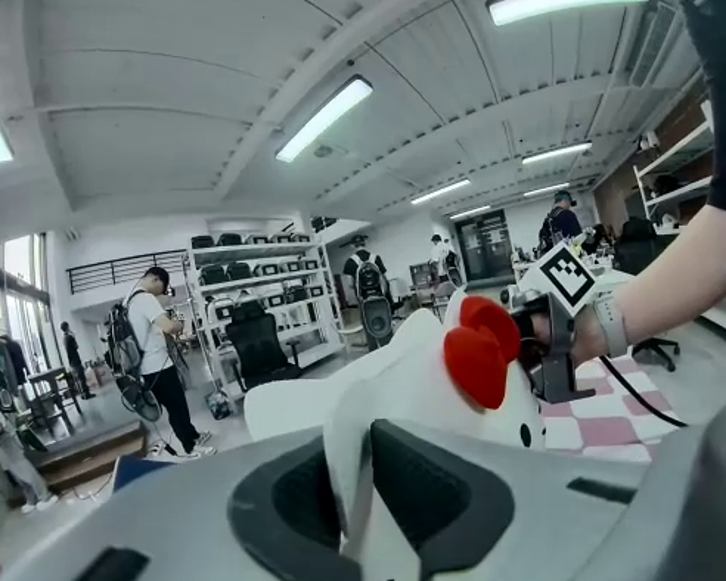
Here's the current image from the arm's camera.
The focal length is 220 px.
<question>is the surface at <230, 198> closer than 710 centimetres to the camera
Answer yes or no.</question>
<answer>yes</answer>
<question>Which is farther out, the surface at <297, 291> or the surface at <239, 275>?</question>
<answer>the surface at <297, 291></answer>
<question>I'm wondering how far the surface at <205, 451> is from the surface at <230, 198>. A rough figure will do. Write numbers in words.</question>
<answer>three hundred thirty-three centimetres</answer>
